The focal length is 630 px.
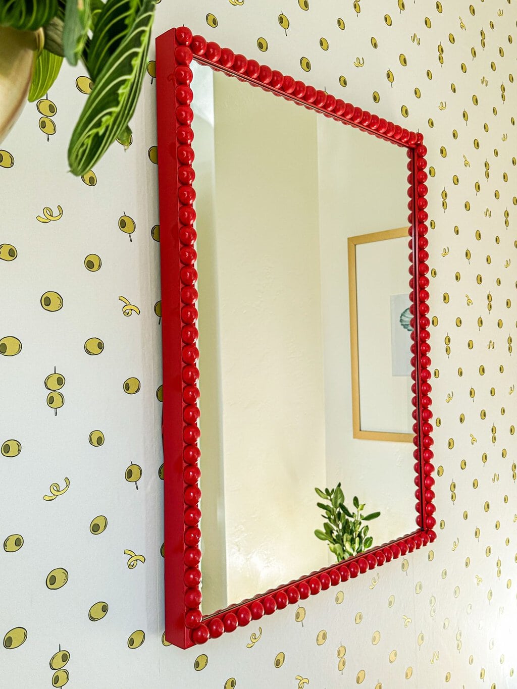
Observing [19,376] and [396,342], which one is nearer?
[19,376]

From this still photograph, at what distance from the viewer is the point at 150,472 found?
798mm

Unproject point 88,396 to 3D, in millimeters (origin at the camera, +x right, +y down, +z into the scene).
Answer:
(-201, 61, 739)

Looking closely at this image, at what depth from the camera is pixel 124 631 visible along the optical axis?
2.49 feet

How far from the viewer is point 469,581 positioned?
143 centimetres

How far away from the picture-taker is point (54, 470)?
0.71m

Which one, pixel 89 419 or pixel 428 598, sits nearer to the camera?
pixel 89 419

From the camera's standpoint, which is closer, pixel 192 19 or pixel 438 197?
pixel 192 19

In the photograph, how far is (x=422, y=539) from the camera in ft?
3.93

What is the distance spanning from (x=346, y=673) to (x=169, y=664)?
42cm

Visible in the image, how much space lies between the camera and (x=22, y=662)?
67cm

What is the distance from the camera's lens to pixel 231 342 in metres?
0.86

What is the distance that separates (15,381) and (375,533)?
71 cm

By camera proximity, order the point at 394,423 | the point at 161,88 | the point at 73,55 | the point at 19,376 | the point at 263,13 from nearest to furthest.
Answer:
the point at 73,55, the point at 19,376, the point at 161,88, the point at 263,13, the point at 394,423

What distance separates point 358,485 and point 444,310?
48 centimetres

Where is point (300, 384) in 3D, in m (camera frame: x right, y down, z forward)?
(0.06, 0.06, 0.96)

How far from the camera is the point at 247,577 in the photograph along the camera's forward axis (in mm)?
875

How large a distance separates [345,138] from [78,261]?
0.56 metres

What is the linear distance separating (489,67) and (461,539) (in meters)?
1.16

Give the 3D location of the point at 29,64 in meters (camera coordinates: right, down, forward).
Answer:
(-0.11, -0.13, 0.29)

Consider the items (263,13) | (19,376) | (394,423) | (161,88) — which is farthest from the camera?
(394,423)

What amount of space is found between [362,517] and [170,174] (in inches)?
25.7

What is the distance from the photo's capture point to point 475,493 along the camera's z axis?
4.78 feet
